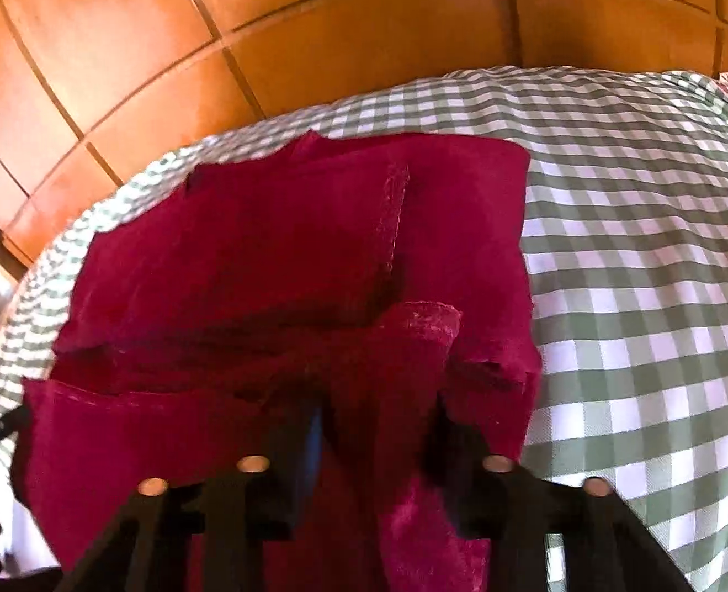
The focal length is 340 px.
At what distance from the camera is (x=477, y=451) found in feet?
0.248

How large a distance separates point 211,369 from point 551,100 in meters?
0.356

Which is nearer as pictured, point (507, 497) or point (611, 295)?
point (507, 497)

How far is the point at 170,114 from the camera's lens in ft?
1.562

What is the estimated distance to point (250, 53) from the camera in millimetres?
396

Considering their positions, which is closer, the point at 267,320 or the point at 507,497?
the point at 507,497

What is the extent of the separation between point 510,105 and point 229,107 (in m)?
0.439

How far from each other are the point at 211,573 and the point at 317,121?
0.376 m

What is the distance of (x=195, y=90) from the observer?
1.458 ft

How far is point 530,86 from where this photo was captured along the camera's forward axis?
275 mm

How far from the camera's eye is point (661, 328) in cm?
11.7

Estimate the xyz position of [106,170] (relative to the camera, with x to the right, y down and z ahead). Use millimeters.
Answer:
(-562, -283, 551)

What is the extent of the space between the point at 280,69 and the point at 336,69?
0.084 meters

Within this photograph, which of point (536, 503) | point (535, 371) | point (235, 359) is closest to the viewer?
point (536, 503)

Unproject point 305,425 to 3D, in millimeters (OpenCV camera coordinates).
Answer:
(-17, 37, 93)

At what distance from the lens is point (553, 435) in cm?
11.1

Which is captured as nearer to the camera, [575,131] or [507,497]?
[507,497]

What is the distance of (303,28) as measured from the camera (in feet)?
1.196

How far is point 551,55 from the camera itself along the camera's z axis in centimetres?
34.0

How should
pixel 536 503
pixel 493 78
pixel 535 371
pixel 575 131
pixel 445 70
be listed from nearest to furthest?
pixel 536 503, pixel 535 371, pixel 575 131, pixel 493 78, pixel 445 70

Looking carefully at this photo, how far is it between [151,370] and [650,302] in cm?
28.3

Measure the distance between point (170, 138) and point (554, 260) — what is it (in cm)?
64.5

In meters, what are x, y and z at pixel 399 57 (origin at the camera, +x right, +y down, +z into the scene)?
(0.046, -0.336, 0.394)
